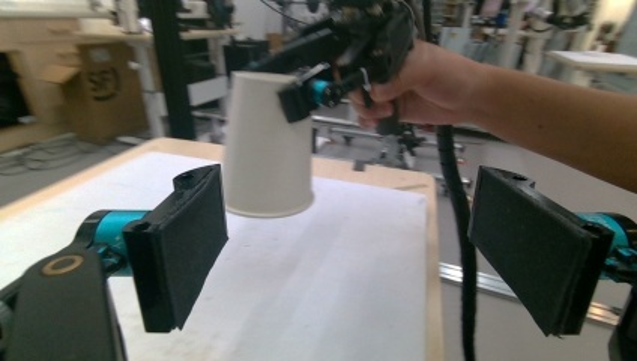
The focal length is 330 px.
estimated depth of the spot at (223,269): 33.6 cm
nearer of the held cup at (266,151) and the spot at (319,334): The held cup at (266,151)
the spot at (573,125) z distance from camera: 26.8 cm
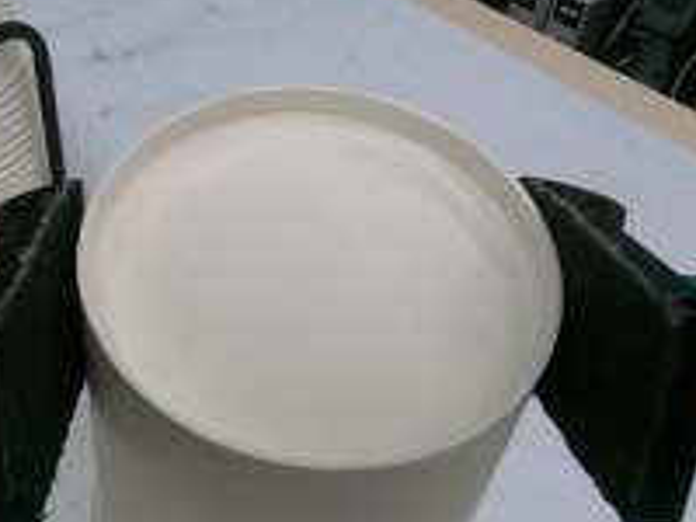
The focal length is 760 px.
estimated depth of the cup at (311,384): 8.7 cm
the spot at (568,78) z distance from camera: 51.1 cm
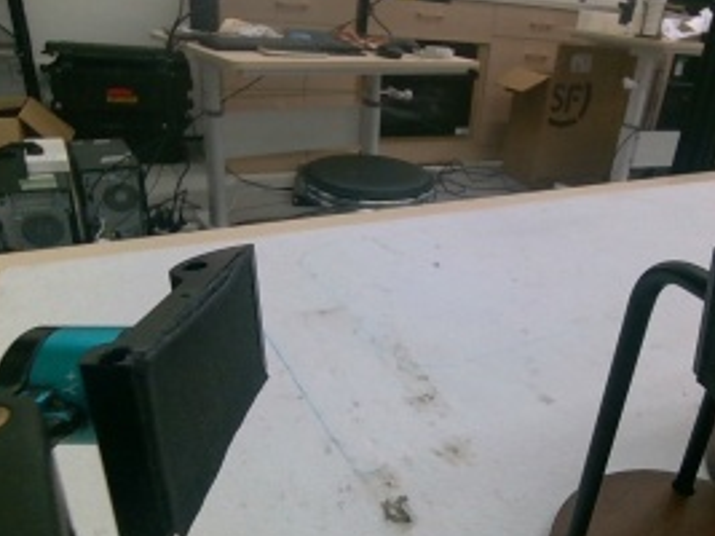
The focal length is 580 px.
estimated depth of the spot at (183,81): 263.1 cm
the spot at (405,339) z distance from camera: 34.2 cm
